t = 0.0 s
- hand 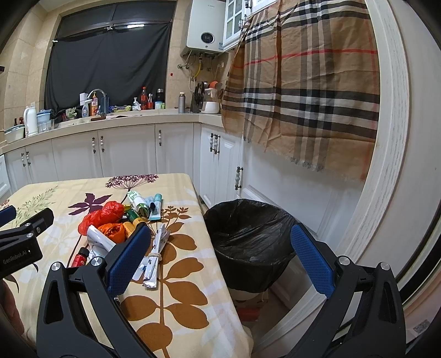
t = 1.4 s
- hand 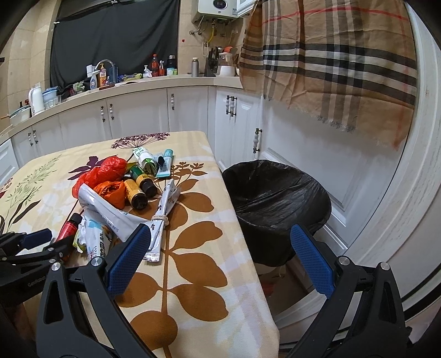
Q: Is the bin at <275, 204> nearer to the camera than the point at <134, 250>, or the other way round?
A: The point at <134, 250>
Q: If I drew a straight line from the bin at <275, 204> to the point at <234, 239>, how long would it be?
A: Around 12 inches
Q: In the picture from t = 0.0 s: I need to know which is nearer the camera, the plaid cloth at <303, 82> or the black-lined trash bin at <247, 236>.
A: The plaid cloth
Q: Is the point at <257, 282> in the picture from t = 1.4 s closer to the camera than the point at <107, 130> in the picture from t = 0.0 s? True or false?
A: True
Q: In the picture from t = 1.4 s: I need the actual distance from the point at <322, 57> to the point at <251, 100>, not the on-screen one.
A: Around 18 inches
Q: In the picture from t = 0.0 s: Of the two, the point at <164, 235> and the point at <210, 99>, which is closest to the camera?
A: The point at <164, 235>
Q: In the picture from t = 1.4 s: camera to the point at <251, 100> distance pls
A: Around 29 inches
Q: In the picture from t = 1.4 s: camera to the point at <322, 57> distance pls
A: Around 11 inches
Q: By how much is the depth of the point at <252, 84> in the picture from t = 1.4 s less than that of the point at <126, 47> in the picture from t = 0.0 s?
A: 24 inches
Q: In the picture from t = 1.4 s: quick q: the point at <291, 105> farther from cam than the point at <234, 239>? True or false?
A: True
